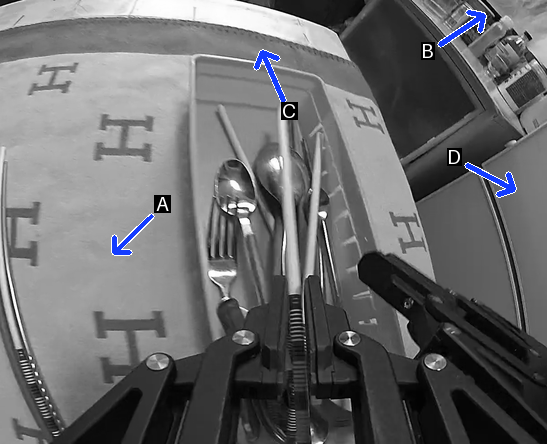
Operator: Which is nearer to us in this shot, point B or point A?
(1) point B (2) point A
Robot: (2) point A
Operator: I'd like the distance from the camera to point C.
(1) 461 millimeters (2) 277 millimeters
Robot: (2) 277 millimeters
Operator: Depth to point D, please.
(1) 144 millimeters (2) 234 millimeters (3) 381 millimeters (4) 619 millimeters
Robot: (3) 381 millimeters
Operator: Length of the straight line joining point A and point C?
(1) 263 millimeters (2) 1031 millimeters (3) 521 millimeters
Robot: (1) 263 millimeters
